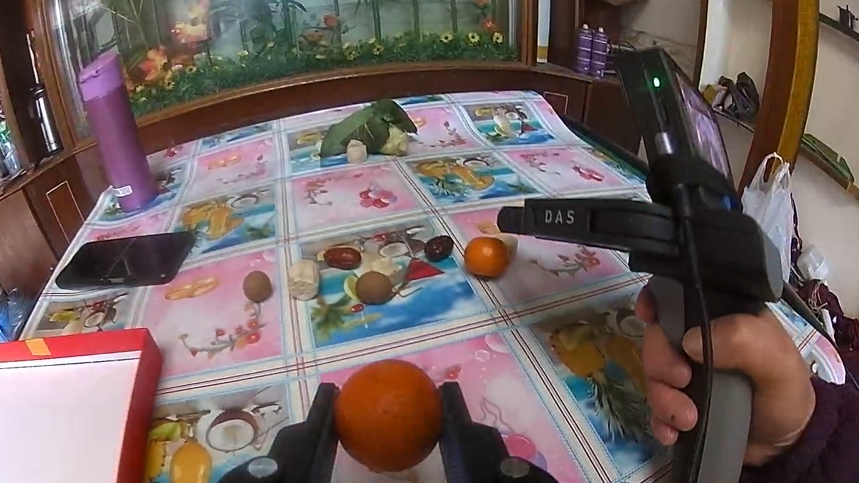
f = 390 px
Cropping in from just one edge, from which edge, top or bottom, would the dark round fruit at 439,248 survive longer than the orange at 386,409?
Bottom
In a y-up frame laid over the photo, is the y component of the offset vector from the orange at 386,409 toward the dark round fruit at 439,248 negative or positive?
Positive
